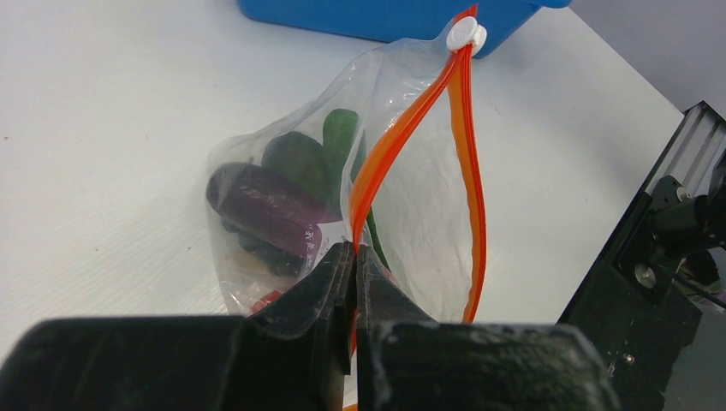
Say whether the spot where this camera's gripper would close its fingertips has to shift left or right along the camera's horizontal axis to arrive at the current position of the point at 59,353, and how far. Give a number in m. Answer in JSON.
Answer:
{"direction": "left", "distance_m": 0.022}

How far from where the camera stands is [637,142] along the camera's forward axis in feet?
1.764

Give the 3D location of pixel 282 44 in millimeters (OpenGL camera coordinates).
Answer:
(-98, 189, -421)

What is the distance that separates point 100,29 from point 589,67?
64.5 centimetres

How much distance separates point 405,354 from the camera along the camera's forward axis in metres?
0.032

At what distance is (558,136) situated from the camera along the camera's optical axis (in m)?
0.495

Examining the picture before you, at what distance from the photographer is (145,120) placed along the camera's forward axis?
1.136ft

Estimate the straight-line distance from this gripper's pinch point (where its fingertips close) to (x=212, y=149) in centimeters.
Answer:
26.0

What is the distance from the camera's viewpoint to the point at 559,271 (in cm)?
41.7

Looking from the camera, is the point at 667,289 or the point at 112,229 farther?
the point at 667,289

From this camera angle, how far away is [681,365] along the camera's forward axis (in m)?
0.412

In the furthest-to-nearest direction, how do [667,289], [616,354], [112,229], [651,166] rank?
1. [651,166]
2. [667,289]
3. [616,354]
4. [112,229]

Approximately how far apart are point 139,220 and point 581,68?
2.040 ft

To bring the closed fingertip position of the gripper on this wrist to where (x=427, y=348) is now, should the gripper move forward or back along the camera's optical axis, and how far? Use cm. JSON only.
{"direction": "back", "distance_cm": 11.7}

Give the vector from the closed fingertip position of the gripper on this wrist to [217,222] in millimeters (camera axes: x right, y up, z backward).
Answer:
(-128, 6, -179)

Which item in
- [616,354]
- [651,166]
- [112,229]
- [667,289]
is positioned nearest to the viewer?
[112,229]

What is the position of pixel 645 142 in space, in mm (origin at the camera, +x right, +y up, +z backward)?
(409, 100, -543)

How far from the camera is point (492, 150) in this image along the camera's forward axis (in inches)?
17.85

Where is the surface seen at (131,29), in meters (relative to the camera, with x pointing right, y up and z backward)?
(-0.242, 0.185, -0.376)

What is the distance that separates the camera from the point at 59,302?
27.6cm

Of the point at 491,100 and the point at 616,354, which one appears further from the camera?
the point at 491,100

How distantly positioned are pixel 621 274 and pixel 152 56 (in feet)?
1.872

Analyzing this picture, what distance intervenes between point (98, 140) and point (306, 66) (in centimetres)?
21.8

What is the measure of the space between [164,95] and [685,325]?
2.063 feet

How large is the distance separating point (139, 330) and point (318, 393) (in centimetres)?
3.8

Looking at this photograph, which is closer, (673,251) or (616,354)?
(616,354)

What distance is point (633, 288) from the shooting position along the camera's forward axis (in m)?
0.432
